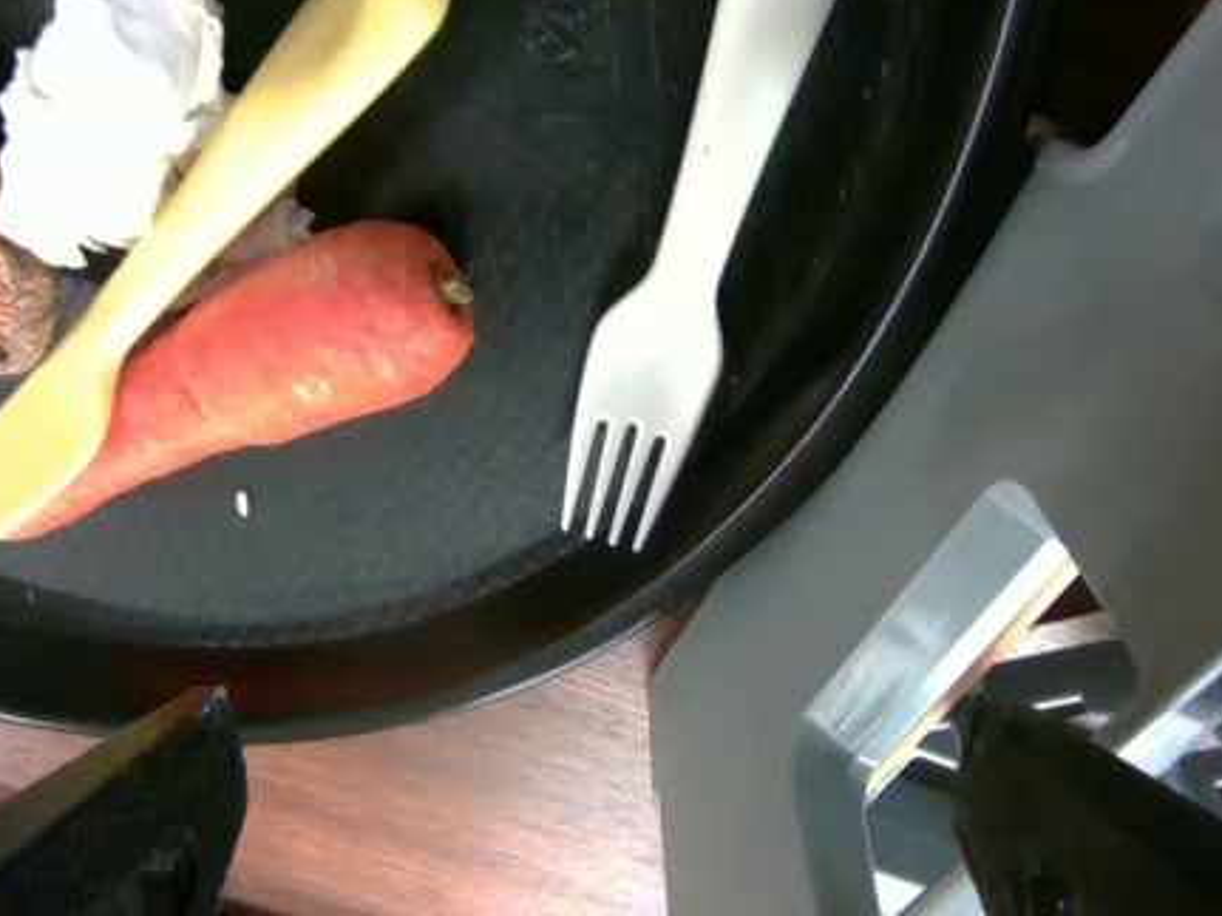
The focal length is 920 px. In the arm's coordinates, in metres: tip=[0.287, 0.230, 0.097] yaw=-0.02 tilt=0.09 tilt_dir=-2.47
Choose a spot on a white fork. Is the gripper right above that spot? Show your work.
White fork: at (656, 344)
Going straight down, the gripper lands at: (638, 357)
Offset right in the image ≈ 0.003 m
Offset up in the image ≈ 0.003 m
Image right, in the arm's axes = (cos(yaw), sin(yaw)) = (cos(-0.02), sin(-0.02)) = (1.000, -0.020)
Image up, in the arm's axes = (-sin(yaw), cos(yaw)) = (0.020, 1.000)
Move = offset right · image right + offset up · image up = 0.003 · (1.000, -0.020) + 0.003 · (0.020, 1.000) = (0.003, 0.003) m
New position = tip + move = (0.287, 0.230) + (0.003, 0.003) = (0.290, 0.233) m
Distance to move = √(0.003² + 0.003²) = 0.004 m
Lined up (within 0.02 m)? 0.004 < 0.02, so yes
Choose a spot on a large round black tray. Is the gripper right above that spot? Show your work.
Large round black tray: at (398, 594)
Going straight down, the gripper lands at: (638, 357)
Offset right in the image ≈ -0.057 m
Offset up in the image ≈ -0.069 m
Image right, in the arm's axes = (cos(yaw), sin(yaw)) = (cos(-0.02), sin(-0.02)) = (1.000, -0.020)
Image up, in the arm's axes = (-sin(yaw), cos(yaw)) = (0.020, 1.000)
Move = offset right · image right + offset up · image up = -0.057 · (1.000, -0.020) + (-0.069) · (0.020, 1.000) = (-0.058, -0.068) m
New position = tip + move = (0.287, 0.230) + (-0.058, -0.068) = (0.229, 0.162) m
Distance to move = √((-0.058)² + (-0.068)²) = 0.089 m
Lined up (within 0.02 m)? 0.089 ≥ 0.02, so no
